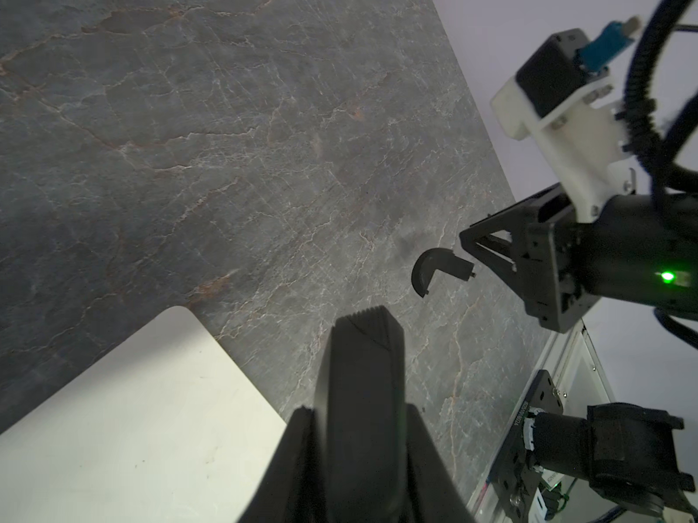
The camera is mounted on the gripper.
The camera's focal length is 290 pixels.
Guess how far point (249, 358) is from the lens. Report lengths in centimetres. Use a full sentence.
From the viewpoint of this photo, point (249, 358) is 21.0 cm away.
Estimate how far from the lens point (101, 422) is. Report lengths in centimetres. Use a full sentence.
Point (101, 422) is at a depth of 15.1 cm.
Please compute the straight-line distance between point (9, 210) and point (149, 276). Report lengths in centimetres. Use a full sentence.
Measured point to point, point (9, 210) and point (149, 276) are 7.2 cm apart.
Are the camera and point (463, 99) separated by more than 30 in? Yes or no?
No.
